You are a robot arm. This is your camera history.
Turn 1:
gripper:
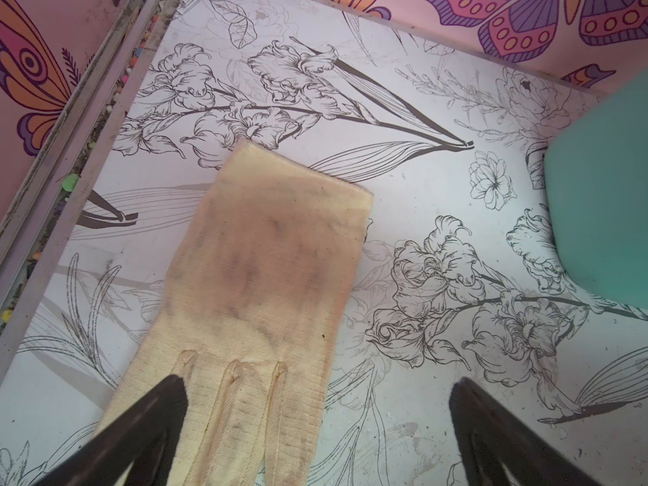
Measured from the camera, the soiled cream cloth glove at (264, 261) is 21.4 cm away.
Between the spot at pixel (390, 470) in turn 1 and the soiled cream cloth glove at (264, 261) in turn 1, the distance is 16.9 cm.
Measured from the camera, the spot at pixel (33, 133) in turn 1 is 24.0 cm away.
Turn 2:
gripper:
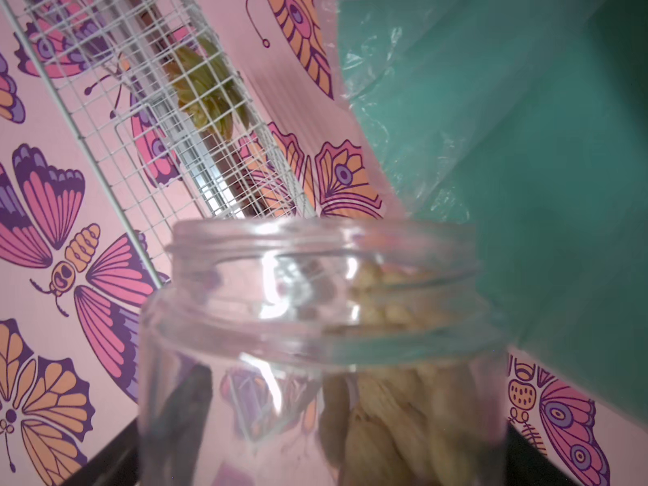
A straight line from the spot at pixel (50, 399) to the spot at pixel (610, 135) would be 62.3 cm long.
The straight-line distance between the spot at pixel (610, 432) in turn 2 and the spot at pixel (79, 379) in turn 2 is 65.6 cm.
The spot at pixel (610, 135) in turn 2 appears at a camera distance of 19.1 cm.
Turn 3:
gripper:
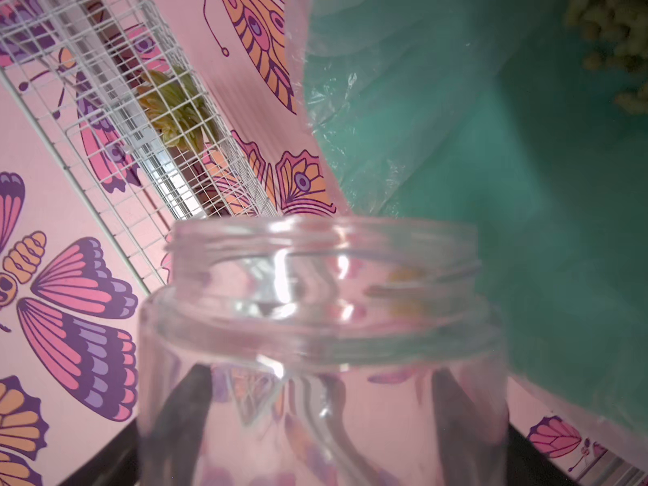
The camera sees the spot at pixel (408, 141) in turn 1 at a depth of 28.5 cm.
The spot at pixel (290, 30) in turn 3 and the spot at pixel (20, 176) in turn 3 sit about 37.0 cm from each other.
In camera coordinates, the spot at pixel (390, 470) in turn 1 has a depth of 19.9 cm.
